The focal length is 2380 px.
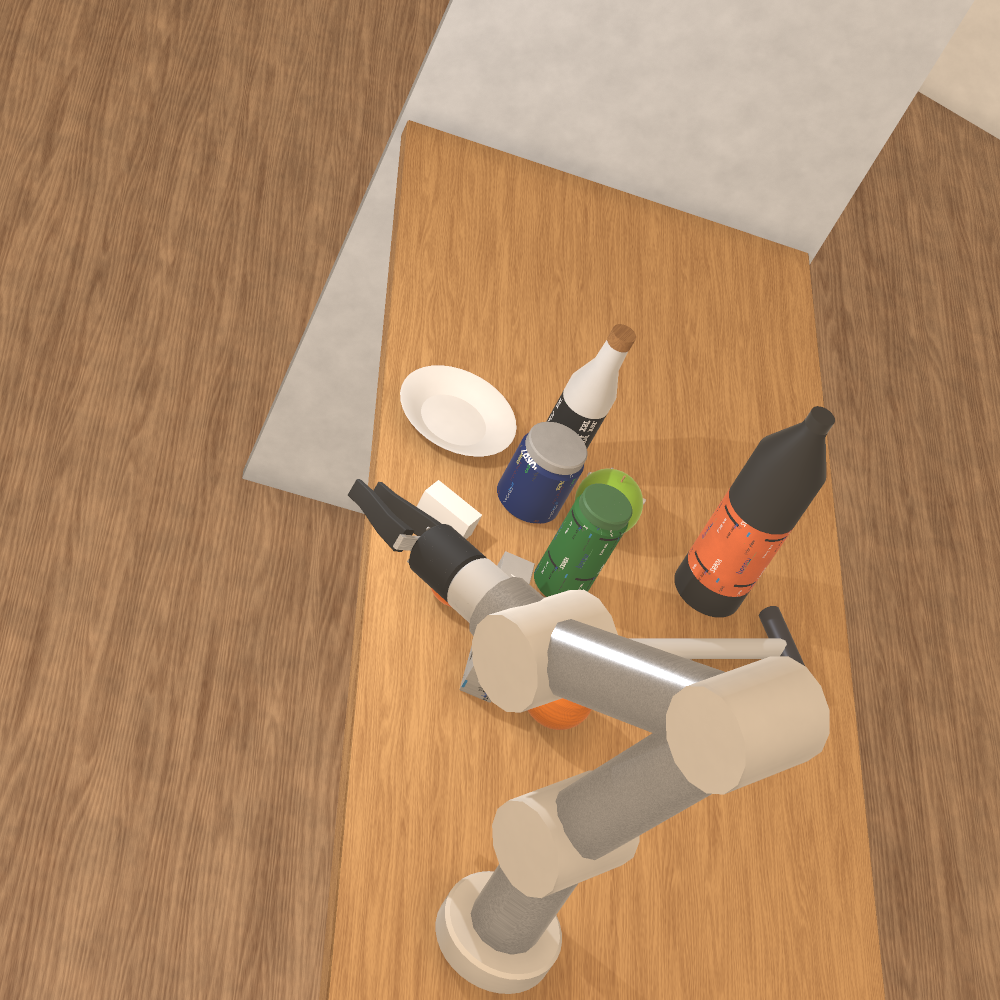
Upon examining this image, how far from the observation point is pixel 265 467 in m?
3.80

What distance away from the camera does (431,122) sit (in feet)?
10.88

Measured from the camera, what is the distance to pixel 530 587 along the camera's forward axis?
2.30m

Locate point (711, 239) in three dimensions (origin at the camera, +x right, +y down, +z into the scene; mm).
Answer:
(302, -372, 3394)

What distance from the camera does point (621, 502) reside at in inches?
106.61

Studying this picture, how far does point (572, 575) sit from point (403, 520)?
37.2cm

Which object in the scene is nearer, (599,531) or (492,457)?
(599,531)

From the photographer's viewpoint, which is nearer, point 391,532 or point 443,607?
point 391,532

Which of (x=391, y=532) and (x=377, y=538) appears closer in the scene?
(x=391, y=532)

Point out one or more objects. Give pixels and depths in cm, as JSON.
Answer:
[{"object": "bottle", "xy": [755, 516], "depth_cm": 274.6}, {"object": "block", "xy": [449, 509], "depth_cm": 276.4}]

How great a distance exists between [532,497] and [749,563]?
0.27 m

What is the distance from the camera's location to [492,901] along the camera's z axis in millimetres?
2338

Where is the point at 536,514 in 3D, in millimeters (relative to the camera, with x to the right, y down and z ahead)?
(44, 17, 2835)

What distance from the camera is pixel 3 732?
3311mm

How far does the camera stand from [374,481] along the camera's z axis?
110.39 inches

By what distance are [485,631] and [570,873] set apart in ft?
0.79

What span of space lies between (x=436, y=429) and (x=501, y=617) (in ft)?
2.27

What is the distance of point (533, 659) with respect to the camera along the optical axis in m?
2.21
